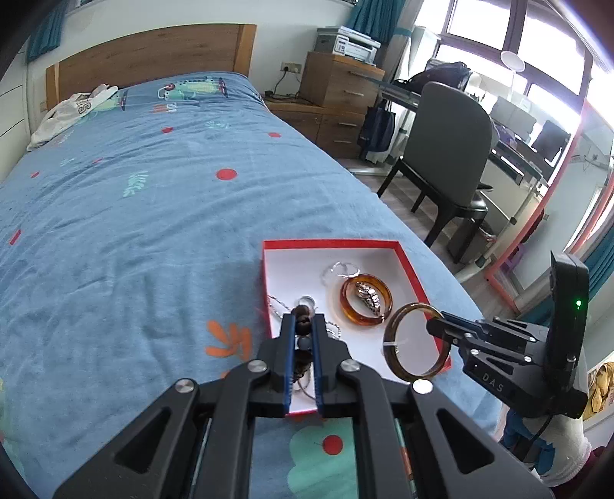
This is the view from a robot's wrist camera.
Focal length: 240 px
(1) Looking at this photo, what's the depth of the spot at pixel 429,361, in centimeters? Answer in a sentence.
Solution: Relative to the camera, the spot at pixel 429,361 sits at a depth of 24.5 cm.
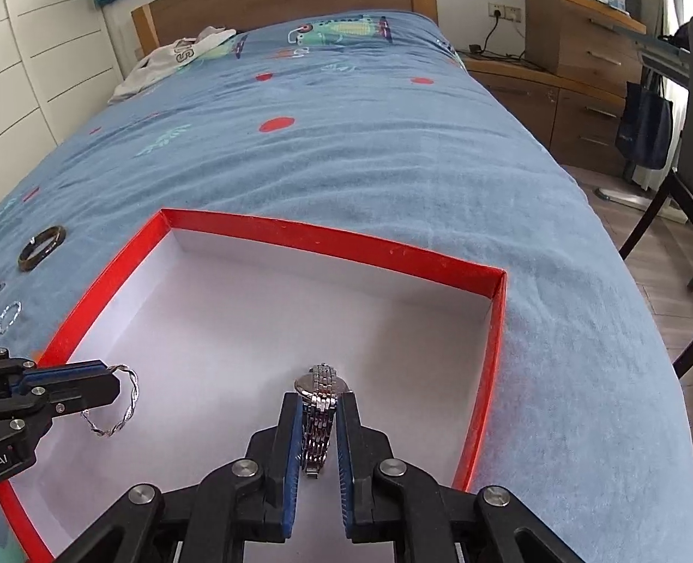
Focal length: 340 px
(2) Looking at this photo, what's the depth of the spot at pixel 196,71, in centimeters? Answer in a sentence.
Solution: Relative to the camera, the spot at pixel 196,71 sits at a depth of 98.1 cm.
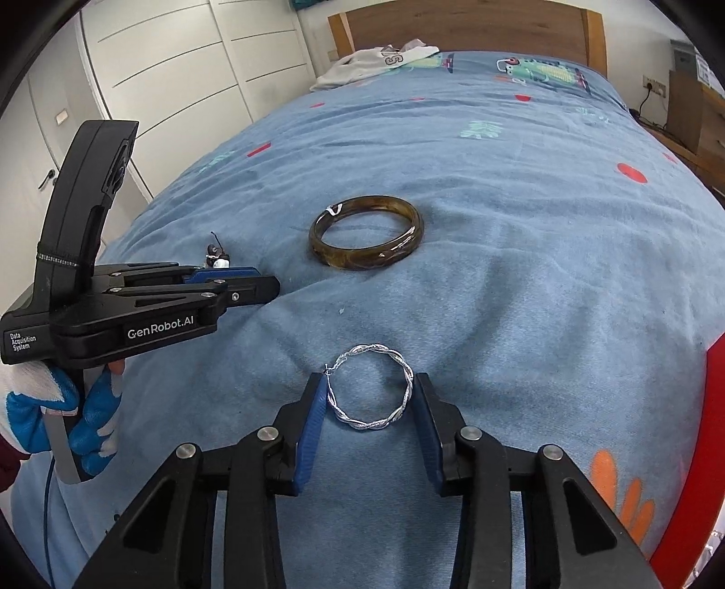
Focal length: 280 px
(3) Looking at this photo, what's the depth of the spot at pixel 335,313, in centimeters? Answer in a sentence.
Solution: Relative to the camera, the spot at pixel 335,313 sits at a depth of 14.2 cm.
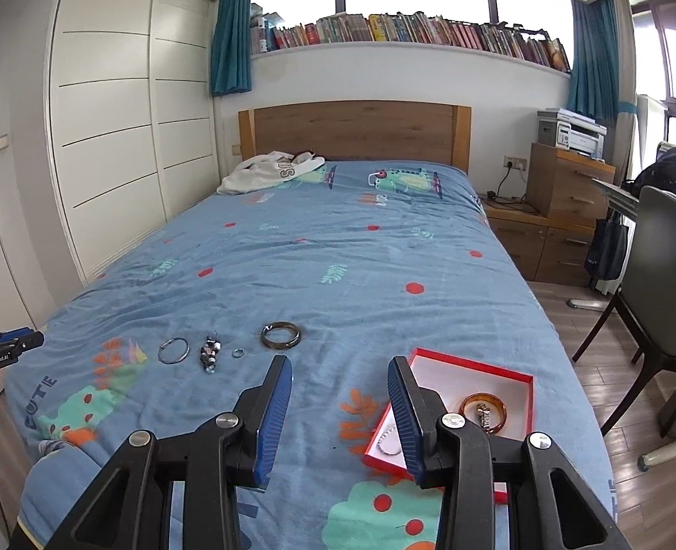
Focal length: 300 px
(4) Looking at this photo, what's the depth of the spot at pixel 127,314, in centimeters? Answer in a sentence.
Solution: Relative to the camera, the spot at pixel 127,314 sits at a depth of 60.5 cm.
